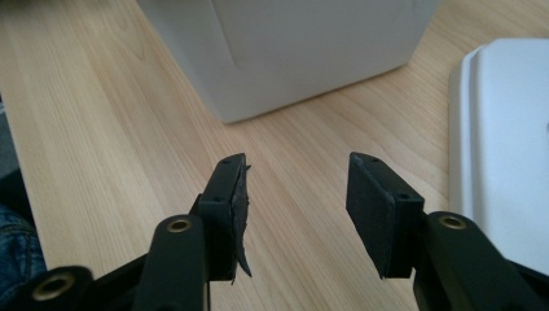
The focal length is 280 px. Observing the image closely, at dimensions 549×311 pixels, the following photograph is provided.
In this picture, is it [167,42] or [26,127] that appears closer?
[167,42]

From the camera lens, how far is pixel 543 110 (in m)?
0.16

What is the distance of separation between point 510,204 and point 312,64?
0.13m

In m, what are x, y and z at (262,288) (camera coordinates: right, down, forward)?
(-0.006, 0.076, 0.161)

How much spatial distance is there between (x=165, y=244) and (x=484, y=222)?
0.502 feet

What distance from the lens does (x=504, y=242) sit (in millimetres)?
134

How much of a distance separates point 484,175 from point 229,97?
15.0 centimetres

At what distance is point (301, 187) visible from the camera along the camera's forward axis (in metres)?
0.18

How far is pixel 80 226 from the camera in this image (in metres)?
0.19

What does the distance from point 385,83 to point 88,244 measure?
0.23m

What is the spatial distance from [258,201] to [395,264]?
114mm

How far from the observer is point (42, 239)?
188 millimetres

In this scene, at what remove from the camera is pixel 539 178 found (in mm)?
142

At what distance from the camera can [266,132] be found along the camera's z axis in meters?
0.20

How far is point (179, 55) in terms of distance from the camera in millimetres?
138

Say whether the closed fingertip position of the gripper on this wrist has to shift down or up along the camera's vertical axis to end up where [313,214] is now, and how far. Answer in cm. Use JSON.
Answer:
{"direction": "down", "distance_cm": 2.8}

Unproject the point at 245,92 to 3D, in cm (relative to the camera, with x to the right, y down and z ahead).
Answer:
(-1.7, -3.9, 17.4)

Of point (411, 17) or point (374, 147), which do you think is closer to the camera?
point (411, 17)

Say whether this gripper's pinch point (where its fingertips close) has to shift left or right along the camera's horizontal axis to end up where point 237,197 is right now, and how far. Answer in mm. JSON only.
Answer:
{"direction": "left", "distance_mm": 19}

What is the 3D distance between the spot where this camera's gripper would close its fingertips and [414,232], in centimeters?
5.0

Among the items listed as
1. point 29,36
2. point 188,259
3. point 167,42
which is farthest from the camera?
point 29,36

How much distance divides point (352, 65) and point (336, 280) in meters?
0.13

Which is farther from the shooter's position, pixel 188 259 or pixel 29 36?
pixel 29 36

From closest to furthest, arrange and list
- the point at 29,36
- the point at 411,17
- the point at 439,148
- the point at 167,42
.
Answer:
1. the point at 167,42
2. the point at 411,17
3. the point at 439,148
4. the point at 29,36

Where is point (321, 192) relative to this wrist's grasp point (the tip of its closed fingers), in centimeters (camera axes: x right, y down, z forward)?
(2.2, 1.5, 6.7)

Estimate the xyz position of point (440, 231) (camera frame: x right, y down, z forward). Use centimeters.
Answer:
(3.9, 1.8, 6.5)

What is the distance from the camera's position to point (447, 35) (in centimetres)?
21.8
